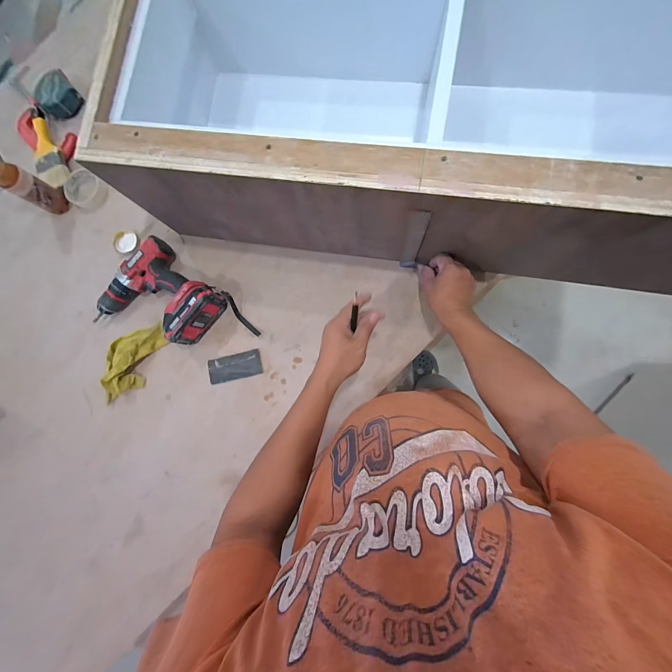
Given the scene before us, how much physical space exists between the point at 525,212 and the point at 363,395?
385mm

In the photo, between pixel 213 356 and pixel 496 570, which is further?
pixel 213 356

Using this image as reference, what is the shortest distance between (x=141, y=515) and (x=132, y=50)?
83.7cm

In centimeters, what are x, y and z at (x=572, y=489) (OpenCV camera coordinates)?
(20.0, 12.9, 25.2)

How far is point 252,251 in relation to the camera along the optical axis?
627 mm

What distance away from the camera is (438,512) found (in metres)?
0.265

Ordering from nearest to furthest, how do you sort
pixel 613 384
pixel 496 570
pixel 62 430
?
pixel 496 570
pixel 62 430
pixel 613 384

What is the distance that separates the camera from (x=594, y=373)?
1.255m

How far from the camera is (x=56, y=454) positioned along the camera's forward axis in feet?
2.120

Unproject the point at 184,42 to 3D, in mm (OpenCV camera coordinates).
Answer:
(-278, -541, 549)

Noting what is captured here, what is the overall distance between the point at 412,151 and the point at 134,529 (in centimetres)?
85.9

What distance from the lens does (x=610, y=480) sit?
0.235m

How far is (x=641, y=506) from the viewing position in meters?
0.211

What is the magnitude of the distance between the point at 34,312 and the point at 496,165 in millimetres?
937

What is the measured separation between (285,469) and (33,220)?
2.776 ft

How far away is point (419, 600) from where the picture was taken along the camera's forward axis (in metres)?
0.200

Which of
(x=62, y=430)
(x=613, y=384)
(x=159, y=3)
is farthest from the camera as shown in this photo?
(x=613, y=384)

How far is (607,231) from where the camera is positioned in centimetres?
37.8

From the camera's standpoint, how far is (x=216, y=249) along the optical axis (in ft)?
2.090

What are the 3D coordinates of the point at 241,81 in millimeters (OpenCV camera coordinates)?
(-217, -587, 688)

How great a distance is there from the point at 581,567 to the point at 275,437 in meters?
0.313

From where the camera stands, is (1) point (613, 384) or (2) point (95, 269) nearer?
(2) point (95, 269)

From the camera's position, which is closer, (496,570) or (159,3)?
(496,570)
